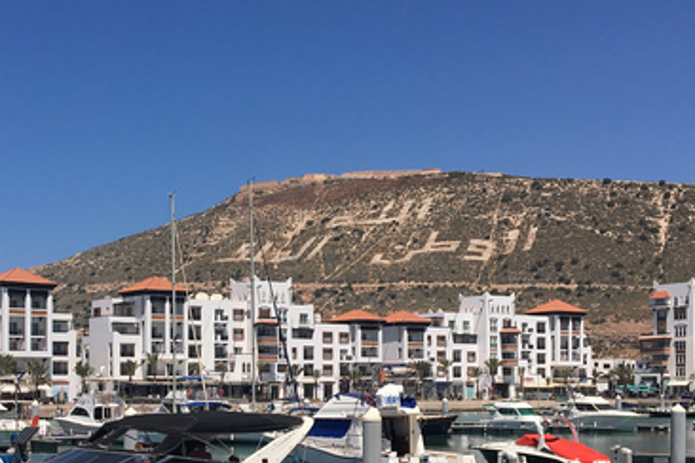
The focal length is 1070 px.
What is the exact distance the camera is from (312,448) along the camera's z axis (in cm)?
4200

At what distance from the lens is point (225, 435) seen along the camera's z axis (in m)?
22.9

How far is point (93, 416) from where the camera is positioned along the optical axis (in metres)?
75.0

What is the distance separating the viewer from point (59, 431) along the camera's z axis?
68009 mm

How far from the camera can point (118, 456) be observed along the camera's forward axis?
21418 millimetres

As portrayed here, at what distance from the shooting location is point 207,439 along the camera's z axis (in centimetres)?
2267
